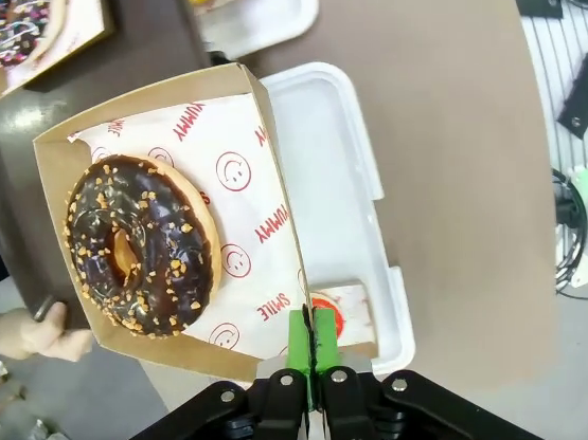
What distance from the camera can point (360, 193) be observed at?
485 millimetres

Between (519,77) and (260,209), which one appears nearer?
(260,209)

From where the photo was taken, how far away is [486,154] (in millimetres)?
451

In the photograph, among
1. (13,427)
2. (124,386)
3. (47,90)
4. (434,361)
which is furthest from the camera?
(13,427)

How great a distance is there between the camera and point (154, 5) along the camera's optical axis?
0.244 metres

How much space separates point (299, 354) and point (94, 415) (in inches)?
111.97

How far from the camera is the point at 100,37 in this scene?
0.252 metres

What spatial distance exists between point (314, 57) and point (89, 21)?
10.92 inches

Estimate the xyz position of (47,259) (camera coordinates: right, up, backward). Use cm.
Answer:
(-25.7, -4.1, -34.2)

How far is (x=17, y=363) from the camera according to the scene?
7.319ft

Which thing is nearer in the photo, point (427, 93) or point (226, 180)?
point (226, 180)

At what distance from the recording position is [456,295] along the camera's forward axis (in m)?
0.527

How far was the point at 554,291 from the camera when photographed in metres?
0.501

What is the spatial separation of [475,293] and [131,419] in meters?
2.396

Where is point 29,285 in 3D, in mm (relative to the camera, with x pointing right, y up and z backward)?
(-283, -70, -339)

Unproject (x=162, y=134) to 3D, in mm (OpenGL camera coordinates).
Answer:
(-60, 39, -165)

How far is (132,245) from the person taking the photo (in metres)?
0.159

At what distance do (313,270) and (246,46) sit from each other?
0.311 m

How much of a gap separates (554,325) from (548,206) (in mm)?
217

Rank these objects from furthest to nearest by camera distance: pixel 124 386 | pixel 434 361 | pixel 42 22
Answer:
pixel 124 386, pixel 434 361, pixel 42 22

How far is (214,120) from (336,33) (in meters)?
0.340

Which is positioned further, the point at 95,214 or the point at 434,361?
the point at 434,361

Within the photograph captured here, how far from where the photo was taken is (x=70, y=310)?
0.347m
